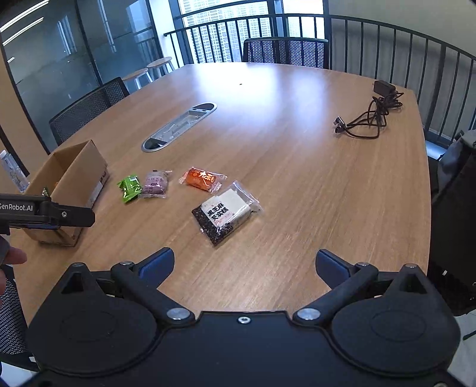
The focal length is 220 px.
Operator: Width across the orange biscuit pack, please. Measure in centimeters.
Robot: 3.0 centimetres
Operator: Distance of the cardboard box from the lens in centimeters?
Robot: 33.9 centimetres
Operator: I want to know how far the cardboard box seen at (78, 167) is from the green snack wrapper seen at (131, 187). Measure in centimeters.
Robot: 12.2 centimetres
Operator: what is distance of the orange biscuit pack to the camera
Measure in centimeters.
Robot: 36.0 centimetres
